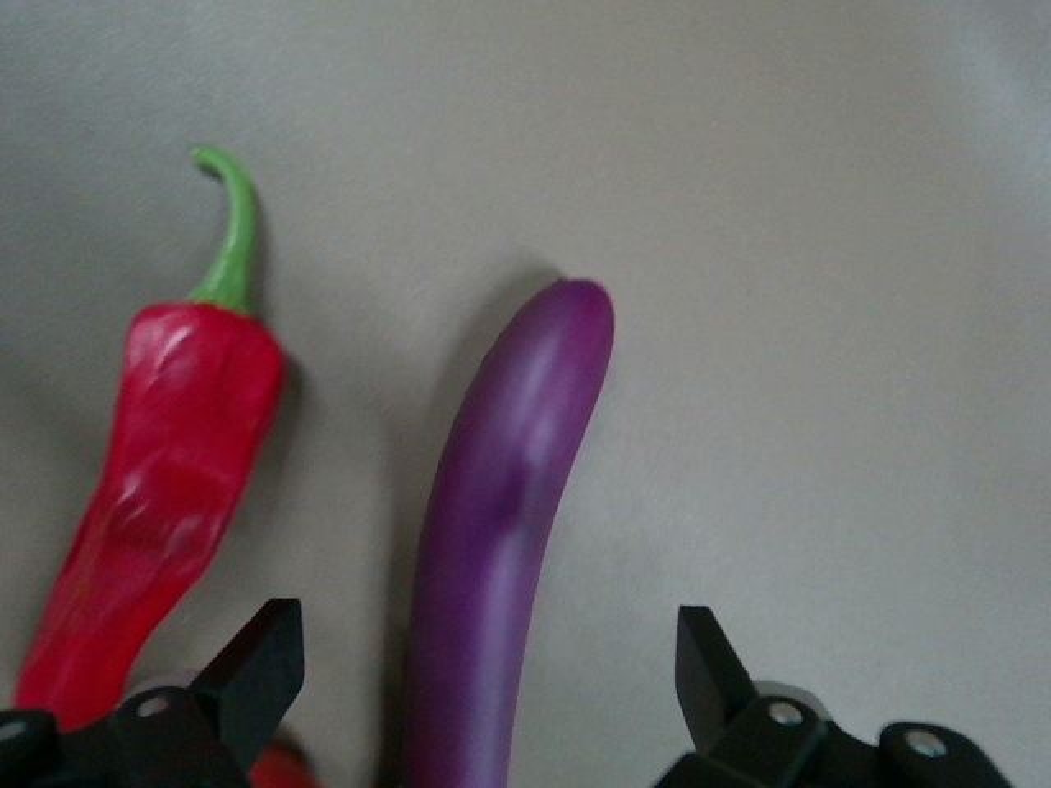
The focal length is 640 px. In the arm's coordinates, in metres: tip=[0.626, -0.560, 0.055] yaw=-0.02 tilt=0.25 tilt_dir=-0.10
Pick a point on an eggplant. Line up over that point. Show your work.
Eggplant: pixel (493, 540)
Where the gripper would land: (478, 611)
Gap right in the image ≈ 0.005 m
Gap up in the image ≈ 0.020 m
Image right, in the arm's axes = (cos(yaw), sin(yaw)) = (cos(-0.02), sin(-0.02)) = (1.000, -0.020)
Image up, in the arm's axes = (-sin(yaw), cos(yaw)) = (0.020, 1.000)
Move = gap right × image right + gap up × image up = 0.005 × (1.000, -0.020) + 0.020 × (0.020, 1.000) = (0.005, 0.020) m
Goal = tip + move = (0.626, -0.560) + (0.005, 0.020) = (0.631, -0.540) m
Distance to move = √(0.005² + 0.020²) = 0.021 m
Lined up already (within 0.02 m)? 0.021 ≥ 0.02, so no
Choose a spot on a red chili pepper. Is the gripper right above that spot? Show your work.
Red chili pepper: pixel (163, 468)
Where the gripper would land: (478, 611)
Gap right in the image ≈ -0.080 m
Gap up in the image ≈ 0.046 m
Image right, in the arm's axes = (cos(yaw), sin(yaw)) = (cos(-0.02), sin(-0.02)) = (1.000, -0.020)
Image up, in the arm's axes = (-sin(yaw), cos(yaw)) = (0.020, 1.000)
Move = gap right × image right + gap up × image up = -0.080 × (1.000, -0.020) + 0.046 × (0.020, 1.000) = (-0.079, 0.048) m
Goal = tip + move = (0.626, -0.560) + (-0.079, 0.048) = (0.547, -0.512) m
Distance to move = √((-0.079)² + 0.048²) = 0.092 m
Lined up (within 0.02 m)? 0.092 ≥ 0.02, so no
